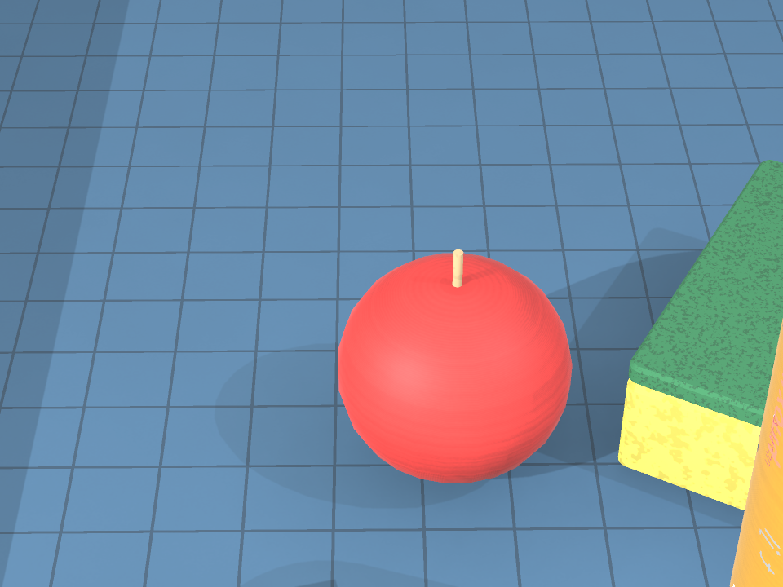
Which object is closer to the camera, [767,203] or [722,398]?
[722,398]

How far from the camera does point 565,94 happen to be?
59.7cm

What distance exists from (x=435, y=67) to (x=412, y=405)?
22.6 centimetres

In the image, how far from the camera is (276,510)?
440 mm

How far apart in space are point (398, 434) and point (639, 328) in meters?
0.11

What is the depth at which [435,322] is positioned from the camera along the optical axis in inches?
16.33

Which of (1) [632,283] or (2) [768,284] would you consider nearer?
(2) [768,284]

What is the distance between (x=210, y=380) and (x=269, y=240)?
6.7cm

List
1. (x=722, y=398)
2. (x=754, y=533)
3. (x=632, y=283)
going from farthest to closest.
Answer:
(x=632, y=283) → (x=722, y=398) → (x=754, y=533)

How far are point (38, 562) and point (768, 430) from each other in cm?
20.1

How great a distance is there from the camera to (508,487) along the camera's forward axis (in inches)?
17.59

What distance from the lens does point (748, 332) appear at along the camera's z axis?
43.9cm

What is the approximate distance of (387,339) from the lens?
418 mm

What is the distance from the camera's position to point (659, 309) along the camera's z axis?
504 mm

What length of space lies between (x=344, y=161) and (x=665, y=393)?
0.17 m

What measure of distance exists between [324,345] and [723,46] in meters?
0.22

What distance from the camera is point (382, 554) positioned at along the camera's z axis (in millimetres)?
428

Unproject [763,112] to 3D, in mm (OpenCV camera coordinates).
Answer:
(131, -63, 588)

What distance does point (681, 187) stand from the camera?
553 mm

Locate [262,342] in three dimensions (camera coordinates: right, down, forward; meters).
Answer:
(-0.038, 0.014, 0.492)

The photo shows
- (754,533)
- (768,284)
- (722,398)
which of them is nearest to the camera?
(754,533)

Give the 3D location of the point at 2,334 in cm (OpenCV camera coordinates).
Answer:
(-11.5, 1.2, 49.4)
